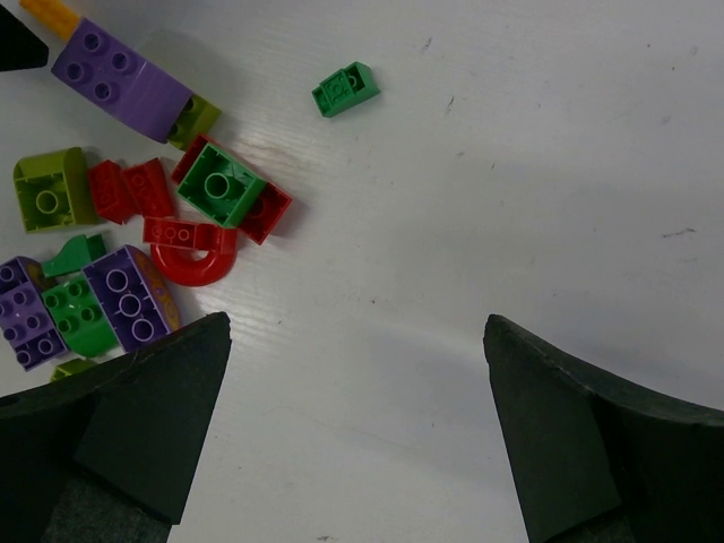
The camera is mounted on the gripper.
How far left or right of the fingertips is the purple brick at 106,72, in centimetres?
left: 12.1 centimetres
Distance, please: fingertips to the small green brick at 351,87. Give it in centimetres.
roughly 14.8 centimetres
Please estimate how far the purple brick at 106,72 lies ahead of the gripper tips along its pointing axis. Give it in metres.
roughly 0.122 metres
